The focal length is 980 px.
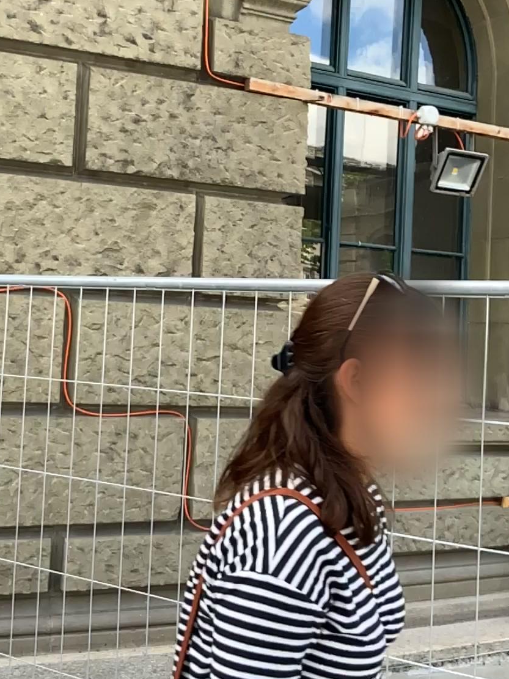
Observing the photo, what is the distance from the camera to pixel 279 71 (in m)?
4.57

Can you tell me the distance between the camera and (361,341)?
4.30 ft

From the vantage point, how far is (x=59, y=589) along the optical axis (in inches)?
163

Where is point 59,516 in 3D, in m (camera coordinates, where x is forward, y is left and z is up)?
(4.15, 0.82, -0.74)

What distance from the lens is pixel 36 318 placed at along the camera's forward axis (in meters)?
4.02

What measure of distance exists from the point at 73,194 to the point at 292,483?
3.10m

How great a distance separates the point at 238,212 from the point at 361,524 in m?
3.30

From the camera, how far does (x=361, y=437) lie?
1.34 metres

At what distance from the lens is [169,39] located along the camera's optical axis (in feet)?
14.2

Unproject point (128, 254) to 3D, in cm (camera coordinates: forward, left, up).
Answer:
(424, 55, 37)

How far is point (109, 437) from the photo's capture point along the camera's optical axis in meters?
4.19

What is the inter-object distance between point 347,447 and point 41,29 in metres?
3.27

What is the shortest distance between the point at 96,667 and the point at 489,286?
2.70 meters

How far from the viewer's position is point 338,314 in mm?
1319

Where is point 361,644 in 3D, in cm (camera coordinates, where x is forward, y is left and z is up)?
(137, -15, -41)

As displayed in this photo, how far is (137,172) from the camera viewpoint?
4.27m

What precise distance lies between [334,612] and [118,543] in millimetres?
3022
